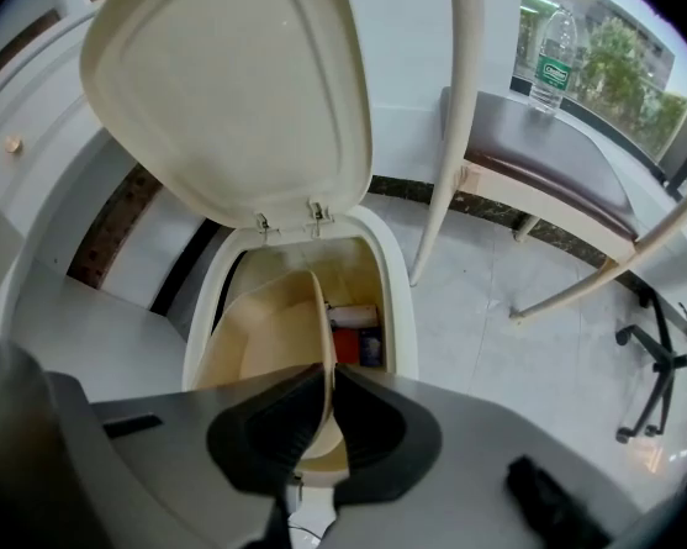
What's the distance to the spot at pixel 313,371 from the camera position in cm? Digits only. 9.6
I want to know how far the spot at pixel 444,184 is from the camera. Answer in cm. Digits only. 22.1
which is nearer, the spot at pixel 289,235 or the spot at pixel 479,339 spot at pixel 289,235
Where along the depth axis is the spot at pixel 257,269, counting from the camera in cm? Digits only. 22.2
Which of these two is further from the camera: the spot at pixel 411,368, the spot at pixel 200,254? spot at pixel 200,254
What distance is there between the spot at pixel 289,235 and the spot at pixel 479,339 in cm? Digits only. 54.2
